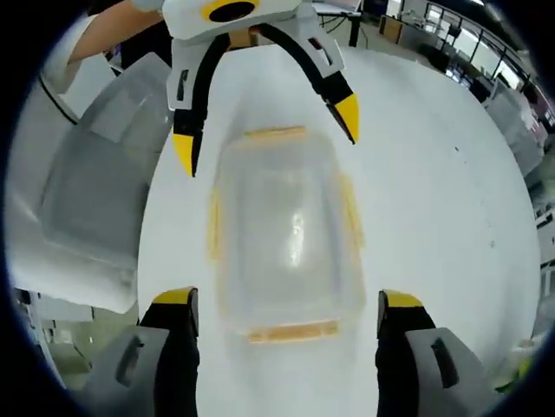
> The container located at (281, 235) closer than 100 mm to the lens?
1. No
2. Yes
1.
> How far does the container located at (281, 235) sit from the table located at (434, 173)?
1. 263 mm
2. 145 mm
1.
> Judge whether the spot at pixel (329, 268) lies more than 110 mm away from the camera.
1. No
2. Yes
2.
> I need to know which is nearer the camera, the table located at (434, 173) or the spot at pixel (231, 324).
1. the table located at (434, 173)
2. the spot at pixel (231, 324)
2.
> Figure out whether the spot at pixel (440, 209) or the spot at pixel (176, 85) is nearer the camera.
1. the spot at pixel (176, 85)
2. the spot at pixel (440, 209)
1.
> how far past the spot at pixel (249, 321) is the spot at pixel (236, 210), depth-wise
1. 46 mm
2. 83 mm
1.
> how far away is the spot at pixel (430, 134) from the camera in this shot
1. 65 mm
2. 33 mm
3. 128 mm
4. 252 mm
4.
> Straight-line distance, the spot at pixel (231, 324) to the spot at pixel (236, 210)?
1. 134 mm
2. 245 mm
1.
